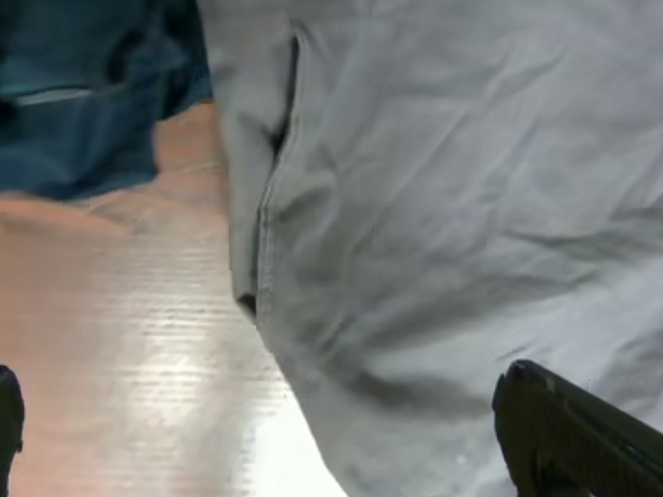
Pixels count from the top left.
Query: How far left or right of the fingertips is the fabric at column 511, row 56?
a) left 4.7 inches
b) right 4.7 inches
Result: b)
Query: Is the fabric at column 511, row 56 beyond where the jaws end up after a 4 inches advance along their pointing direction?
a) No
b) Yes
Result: b)
